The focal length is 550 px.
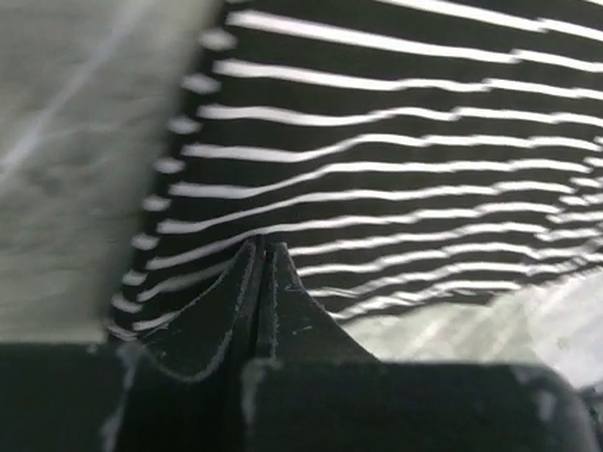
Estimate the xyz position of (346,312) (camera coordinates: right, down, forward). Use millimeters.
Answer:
(16, 32, 205)

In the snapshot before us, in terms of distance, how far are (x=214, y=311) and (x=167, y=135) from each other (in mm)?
43

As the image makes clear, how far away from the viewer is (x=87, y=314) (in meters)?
0.140

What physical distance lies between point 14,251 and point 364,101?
0.088 meters

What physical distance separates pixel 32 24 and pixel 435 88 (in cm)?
10.1

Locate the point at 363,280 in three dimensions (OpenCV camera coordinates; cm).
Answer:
(2.2, 1.9, 19.5)

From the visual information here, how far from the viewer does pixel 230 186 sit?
13.3cm

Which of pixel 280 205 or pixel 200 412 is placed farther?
pixel 280 205

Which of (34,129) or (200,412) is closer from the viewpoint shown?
(200,412)

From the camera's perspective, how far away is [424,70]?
140 millimetres

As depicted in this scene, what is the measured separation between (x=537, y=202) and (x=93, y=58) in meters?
0.184

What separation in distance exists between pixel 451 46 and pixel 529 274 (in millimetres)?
162

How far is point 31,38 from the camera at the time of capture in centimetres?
9.0

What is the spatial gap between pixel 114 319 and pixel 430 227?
10.9cm

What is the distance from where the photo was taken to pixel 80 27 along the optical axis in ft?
0.303

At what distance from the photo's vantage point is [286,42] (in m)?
0.114

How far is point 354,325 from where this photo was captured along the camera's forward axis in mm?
214

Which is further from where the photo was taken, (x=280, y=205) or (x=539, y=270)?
(x=539, y=270)

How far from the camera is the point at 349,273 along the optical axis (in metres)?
0.188

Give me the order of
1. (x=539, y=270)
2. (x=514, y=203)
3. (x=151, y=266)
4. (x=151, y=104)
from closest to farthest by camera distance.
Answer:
(x=151, y=104) < (x=151, y=266) < (x=514, y=203) < (x=539, y=270)

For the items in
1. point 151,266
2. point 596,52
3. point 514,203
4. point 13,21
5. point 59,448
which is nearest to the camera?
point 59,448

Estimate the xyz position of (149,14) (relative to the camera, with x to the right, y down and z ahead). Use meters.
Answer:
(-0.028, -0.039, 0.097)

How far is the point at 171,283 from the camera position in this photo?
14.6 cm
